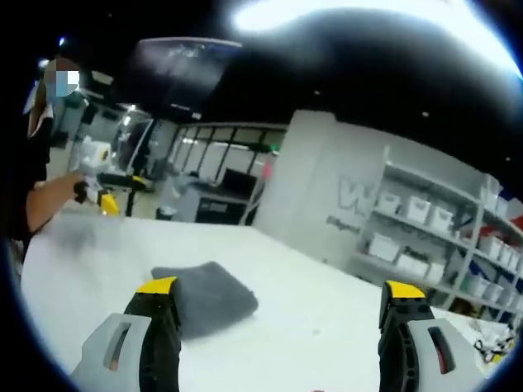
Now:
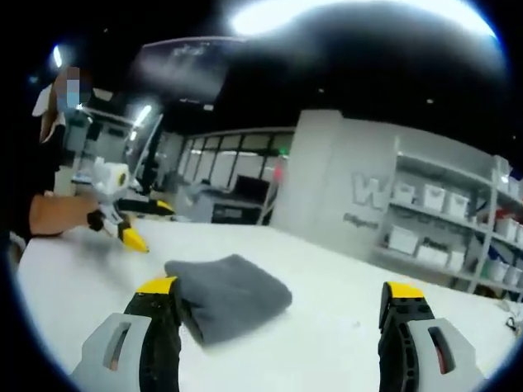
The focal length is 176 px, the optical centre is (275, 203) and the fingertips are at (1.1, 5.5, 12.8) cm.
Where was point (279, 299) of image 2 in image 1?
[247, 305]
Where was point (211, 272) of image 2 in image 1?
[190, 279]
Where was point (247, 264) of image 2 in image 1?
[221, 272]
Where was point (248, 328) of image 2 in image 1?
[216, 329]
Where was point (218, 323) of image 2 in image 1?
[193, 324]
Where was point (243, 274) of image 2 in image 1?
[216, 281]
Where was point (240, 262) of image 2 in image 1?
[216, 269]
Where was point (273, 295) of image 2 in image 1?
[242, 301]
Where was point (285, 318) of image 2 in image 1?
[251, 322]
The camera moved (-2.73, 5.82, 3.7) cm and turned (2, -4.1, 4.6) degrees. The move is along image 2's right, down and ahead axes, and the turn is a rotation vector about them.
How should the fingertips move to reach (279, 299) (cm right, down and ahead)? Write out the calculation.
In image 1: (247, 305)
Lens distortion: too large to triangulate
Depth by eye ≈ 27.1 cm
Right of the camera ≈ 0.7 cm
Down from the camera ≈ 16.6 cm
From the fingertips = (right, down, depth) − fingertips = (0.7, 16.6, 27.1) − (1.1, 5.5, 12.8) = (-0.4, 11.1, 14.3) cm
Would closing now pinch that exact spot? no
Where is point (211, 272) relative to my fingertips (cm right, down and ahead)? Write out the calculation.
In image 1: (190, 279)
Lens distortion: too large to triangulate
Depth by eye ≈ 28.6 cm
Right of the camera ≈ -11.5 cm
Down from the camera ≈ 12.6 cm
From the fingertips = (right, down, depth) − fingertips = (-11.5, 12.6, 28.6) − (1.1, 5.5, 12.8) = (-12.6, 7.1, 15.8) cm
Would closing now pinch that exact spot? no
